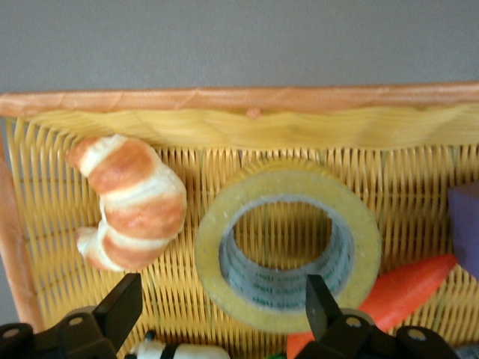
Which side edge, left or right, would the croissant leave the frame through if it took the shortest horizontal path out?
left
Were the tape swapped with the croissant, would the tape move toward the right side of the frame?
no
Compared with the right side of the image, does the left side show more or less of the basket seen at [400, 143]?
less
